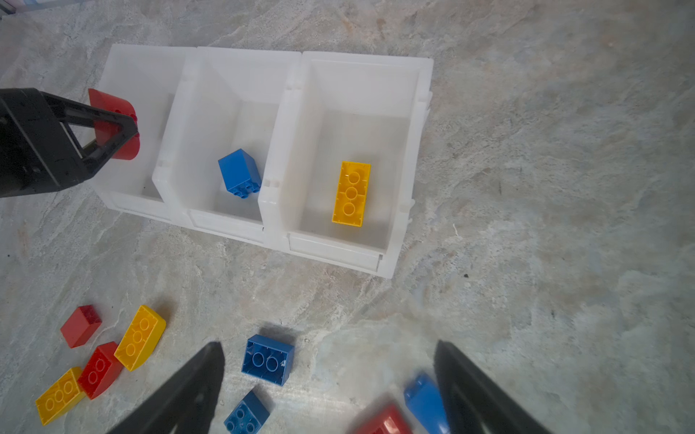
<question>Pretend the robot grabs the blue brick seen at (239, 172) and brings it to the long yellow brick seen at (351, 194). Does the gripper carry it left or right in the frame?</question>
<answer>Right.</answer>
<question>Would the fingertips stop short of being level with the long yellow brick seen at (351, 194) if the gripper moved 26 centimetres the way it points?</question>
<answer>No.</answer>
